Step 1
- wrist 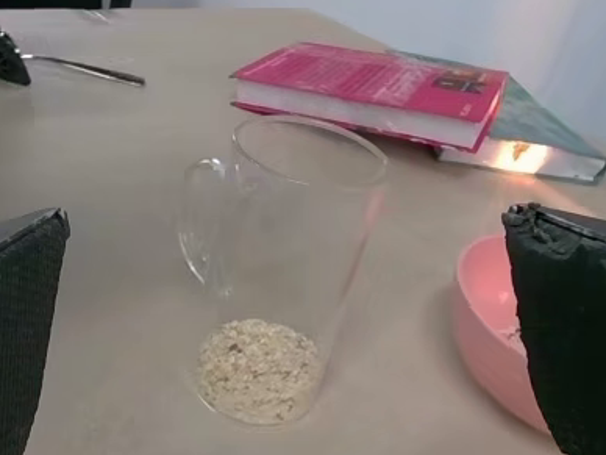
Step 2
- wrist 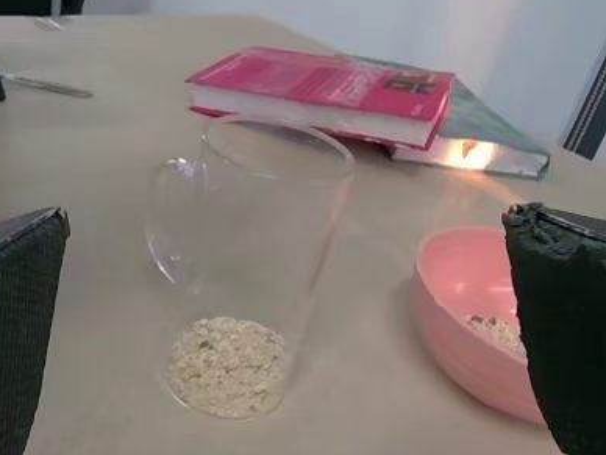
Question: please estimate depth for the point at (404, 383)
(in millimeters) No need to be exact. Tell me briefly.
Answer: Depth: 327 millimetres.

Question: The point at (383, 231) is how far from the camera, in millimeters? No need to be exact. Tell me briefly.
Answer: 470 millimetres or so.

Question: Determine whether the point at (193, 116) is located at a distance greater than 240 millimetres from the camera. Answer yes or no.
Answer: yes

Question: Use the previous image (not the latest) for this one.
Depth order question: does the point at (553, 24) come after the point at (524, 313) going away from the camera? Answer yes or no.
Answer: yes

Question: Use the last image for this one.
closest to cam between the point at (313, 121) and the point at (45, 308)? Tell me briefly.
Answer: The nearer one is the point at (45, 308).

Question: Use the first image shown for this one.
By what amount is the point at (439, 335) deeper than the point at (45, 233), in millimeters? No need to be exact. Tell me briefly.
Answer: by 268 millimetres

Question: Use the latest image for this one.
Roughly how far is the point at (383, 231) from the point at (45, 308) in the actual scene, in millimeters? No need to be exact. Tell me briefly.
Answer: Estimated: 395 millimetres.

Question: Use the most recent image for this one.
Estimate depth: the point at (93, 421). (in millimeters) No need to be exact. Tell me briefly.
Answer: About 259 millimetres.

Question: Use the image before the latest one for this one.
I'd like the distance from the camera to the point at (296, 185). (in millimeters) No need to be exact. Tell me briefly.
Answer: 225 millimetres or so.

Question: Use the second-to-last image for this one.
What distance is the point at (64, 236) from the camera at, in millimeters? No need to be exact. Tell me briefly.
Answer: 99 millimetres.

